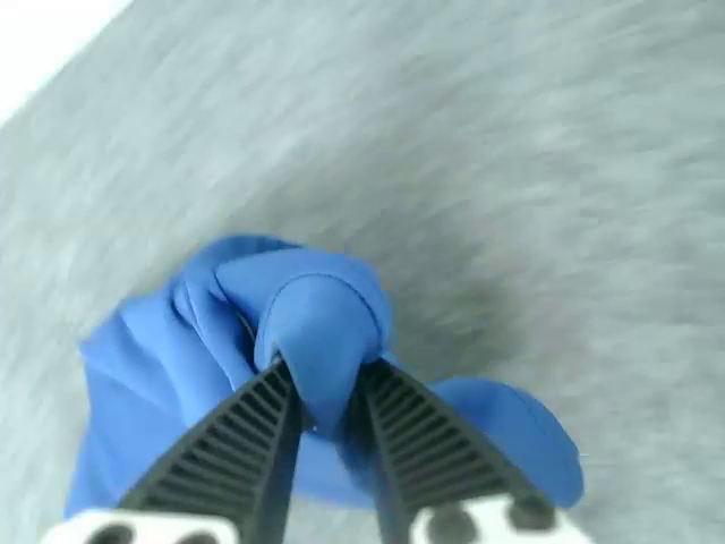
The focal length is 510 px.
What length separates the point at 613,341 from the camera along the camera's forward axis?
0.27 meters

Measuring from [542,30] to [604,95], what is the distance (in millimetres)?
54

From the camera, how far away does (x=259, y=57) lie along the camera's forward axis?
333mm

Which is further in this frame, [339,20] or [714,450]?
[339,20]

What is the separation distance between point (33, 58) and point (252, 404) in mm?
362

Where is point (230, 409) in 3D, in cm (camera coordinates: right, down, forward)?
(-2.7, 2.8, 10.5)

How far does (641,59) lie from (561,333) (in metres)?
0.16

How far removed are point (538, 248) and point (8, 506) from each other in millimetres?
359

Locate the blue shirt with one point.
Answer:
(170, 374)

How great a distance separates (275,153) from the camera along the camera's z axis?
0.32 m

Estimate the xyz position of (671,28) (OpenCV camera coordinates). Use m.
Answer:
(0.173, -0.137, 0.285)

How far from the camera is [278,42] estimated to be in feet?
1.09

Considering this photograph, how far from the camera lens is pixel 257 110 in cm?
32.8

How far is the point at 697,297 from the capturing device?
264 millimetres

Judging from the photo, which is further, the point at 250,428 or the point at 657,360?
the point at 657,360

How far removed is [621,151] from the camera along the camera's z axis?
28.1 centimetres

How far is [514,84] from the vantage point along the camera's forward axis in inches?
11.73
